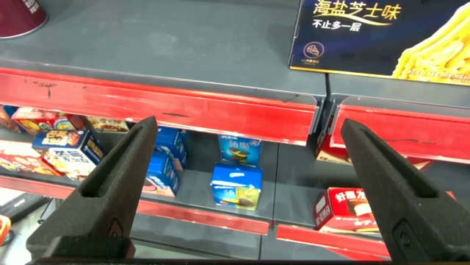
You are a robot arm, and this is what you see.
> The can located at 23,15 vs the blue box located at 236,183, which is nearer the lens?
The can is the nearer one.
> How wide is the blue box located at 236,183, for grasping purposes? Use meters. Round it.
Around 0.10 meters, I'd say.
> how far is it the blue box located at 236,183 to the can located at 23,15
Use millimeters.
390 millimeters
